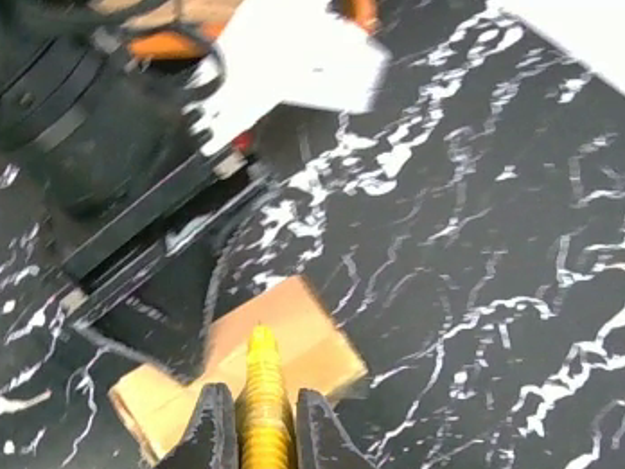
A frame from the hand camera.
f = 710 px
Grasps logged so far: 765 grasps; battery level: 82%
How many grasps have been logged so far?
765 grasps
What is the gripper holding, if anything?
A yellow ribbed object
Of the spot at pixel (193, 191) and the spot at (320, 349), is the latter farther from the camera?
yes
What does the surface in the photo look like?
It is a black, marble-patterned surface with white veins.
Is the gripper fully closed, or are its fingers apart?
Its fingers are slightly apart, closed around an object.
